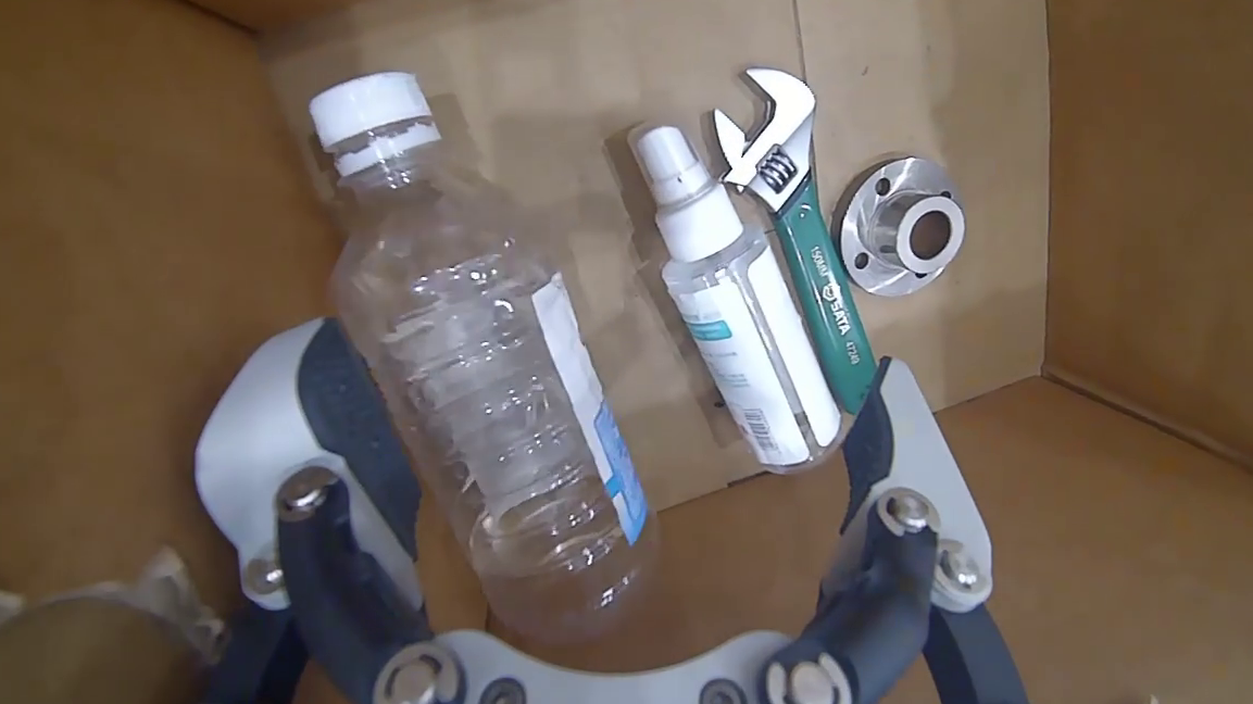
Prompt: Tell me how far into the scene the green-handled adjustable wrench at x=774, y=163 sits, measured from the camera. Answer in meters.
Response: 0.186 m, roughly.

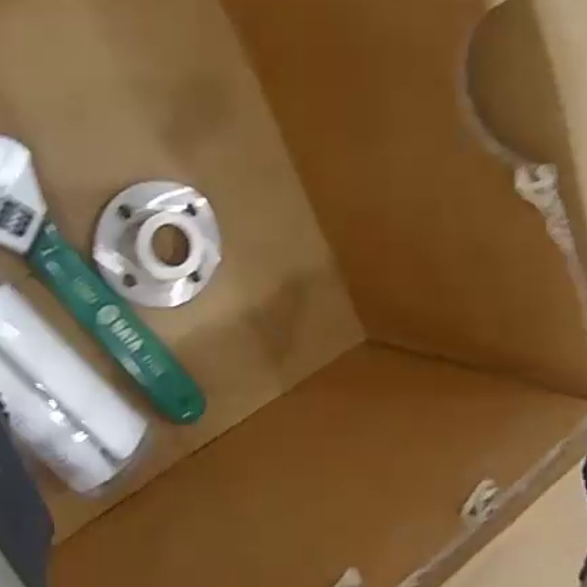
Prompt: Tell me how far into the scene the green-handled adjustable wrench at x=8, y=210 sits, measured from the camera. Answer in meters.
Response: 0.209 m, roughly.

